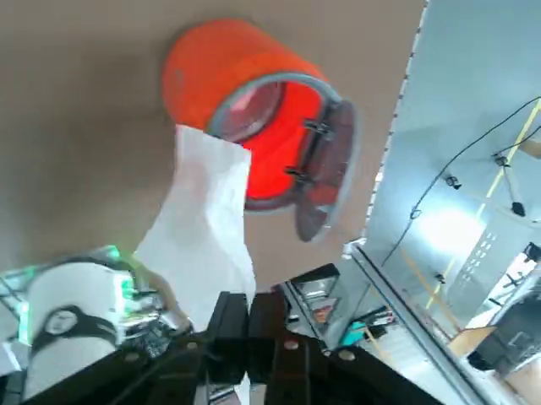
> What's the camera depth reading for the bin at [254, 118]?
Roughly 52.3 centimeters.
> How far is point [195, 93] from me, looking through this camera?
Roughly 32.2 centimeters.
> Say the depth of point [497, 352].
Roughly 224.3 centimeters.
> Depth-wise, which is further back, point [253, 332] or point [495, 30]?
Point [495, 30].
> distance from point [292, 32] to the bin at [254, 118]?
Roughly 13.6 centimeters.
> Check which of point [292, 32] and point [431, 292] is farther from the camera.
Point [431, 292].
